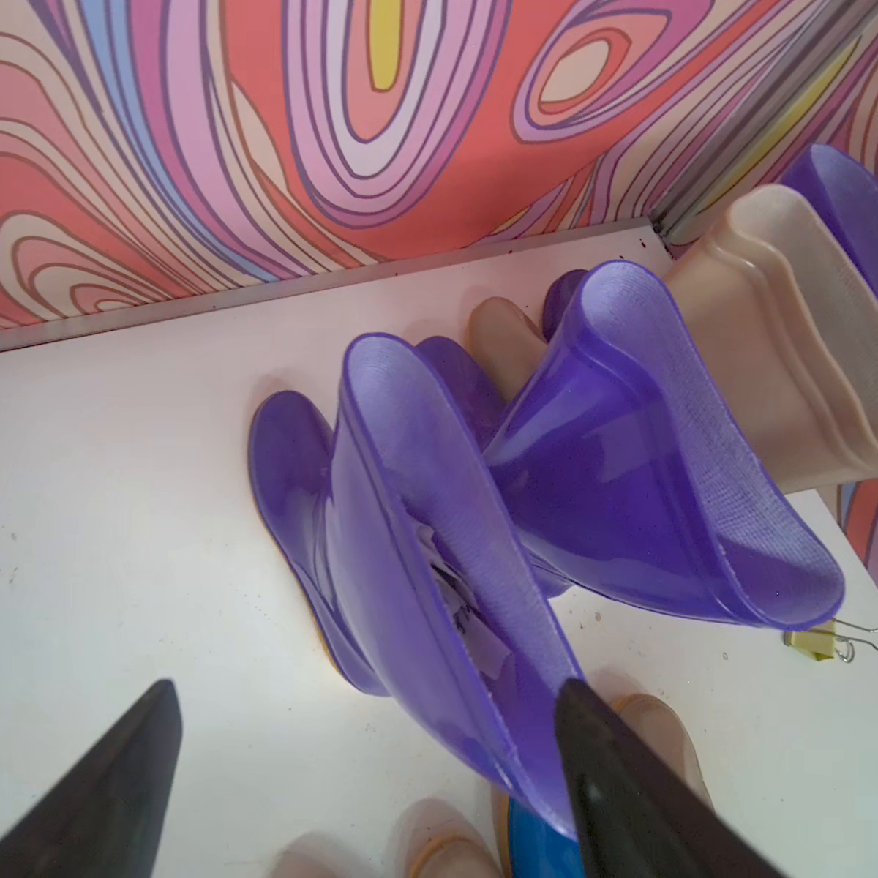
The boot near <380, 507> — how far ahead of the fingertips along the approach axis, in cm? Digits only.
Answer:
8.6
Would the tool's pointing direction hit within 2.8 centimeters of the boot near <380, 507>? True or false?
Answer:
true
